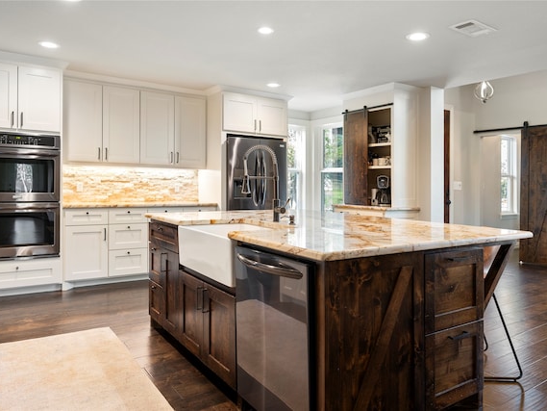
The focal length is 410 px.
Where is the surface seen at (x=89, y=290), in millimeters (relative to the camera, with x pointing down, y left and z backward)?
(921, 1999, -4542)

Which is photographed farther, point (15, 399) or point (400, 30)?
point (400, 30)

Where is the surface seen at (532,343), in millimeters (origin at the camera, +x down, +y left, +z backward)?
(971, -1827, -2907)

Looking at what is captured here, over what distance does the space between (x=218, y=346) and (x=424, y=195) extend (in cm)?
401

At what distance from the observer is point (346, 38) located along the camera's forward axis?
145 inches

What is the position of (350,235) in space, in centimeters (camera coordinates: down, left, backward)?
(14, -37, -201)

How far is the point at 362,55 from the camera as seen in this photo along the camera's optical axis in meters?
4.16

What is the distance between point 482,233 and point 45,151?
4.18m

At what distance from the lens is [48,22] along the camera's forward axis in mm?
3410

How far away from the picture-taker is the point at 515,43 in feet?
12.5

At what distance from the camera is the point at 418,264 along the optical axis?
1.76m

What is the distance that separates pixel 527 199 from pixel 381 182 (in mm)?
2475

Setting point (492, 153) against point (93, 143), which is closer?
point (93, 143)

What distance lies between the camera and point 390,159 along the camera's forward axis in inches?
213

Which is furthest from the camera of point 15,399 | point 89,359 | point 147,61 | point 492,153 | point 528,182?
point 492,153

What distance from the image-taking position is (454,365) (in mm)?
1912

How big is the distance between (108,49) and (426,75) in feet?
11.5

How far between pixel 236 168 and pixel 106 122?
1.68 meters

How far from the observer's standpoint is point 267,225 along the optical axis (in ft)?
8.51

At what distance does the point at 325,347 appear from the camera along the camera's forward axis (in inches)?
59.2

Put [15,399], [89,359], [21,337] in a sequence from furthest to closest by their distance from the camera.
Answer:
[21,337], [89,359], [15,399]

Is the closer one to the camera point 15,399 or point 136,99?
point 15,399

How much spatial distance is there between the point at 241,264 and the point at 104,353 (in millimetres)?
1290
